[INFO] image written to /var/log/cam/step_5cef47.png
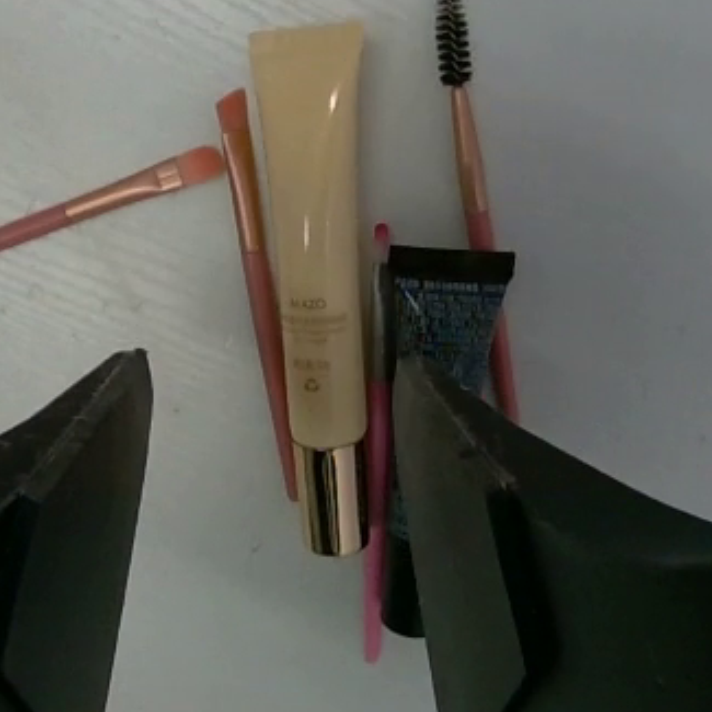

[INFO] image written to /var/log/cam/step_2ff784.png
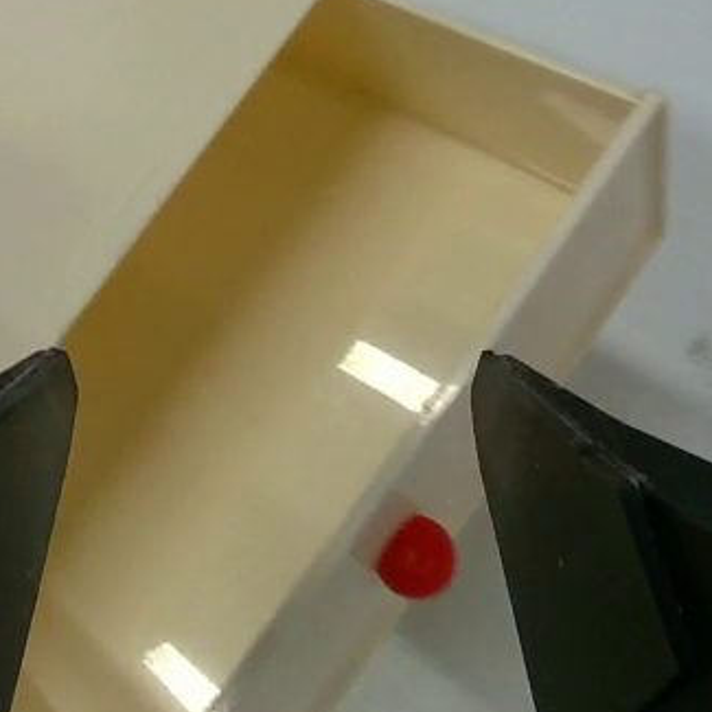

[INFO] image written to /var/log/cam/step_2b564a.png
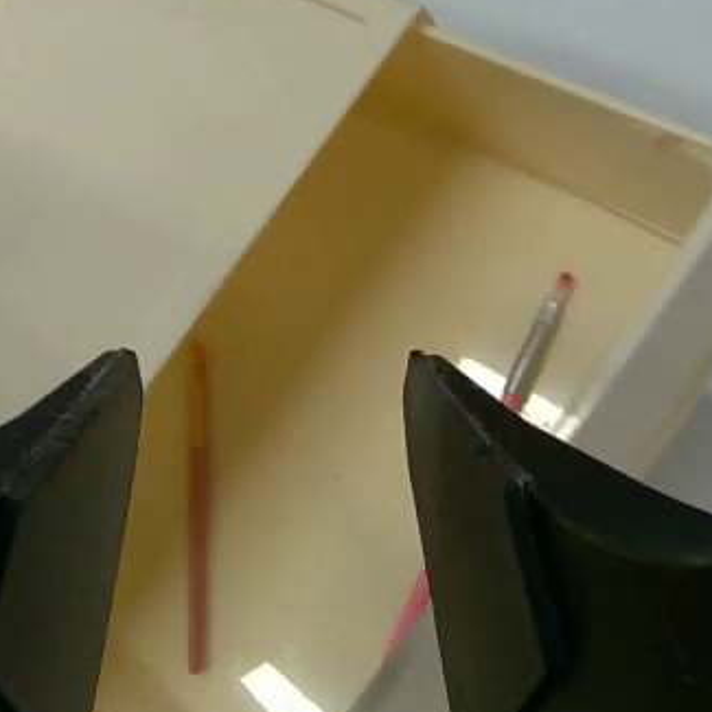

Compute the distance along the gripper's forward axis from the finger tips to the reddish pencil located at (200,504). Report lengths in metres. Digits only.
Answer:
0.037
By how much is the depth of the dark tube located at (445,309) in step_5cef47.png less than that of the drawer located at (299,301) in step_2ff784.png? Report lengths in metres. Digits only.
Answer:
0.079
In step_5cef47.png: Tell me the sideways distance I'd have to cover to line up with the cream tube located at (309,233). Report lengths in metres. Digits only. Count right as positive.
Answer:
0.009
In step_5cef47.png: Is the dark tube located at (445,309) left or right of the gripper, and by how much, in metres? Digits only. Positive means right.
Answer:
0.040
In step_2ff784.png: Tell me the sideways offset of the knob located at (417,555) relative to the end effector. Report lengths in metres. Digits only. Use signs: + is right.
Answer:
0.035
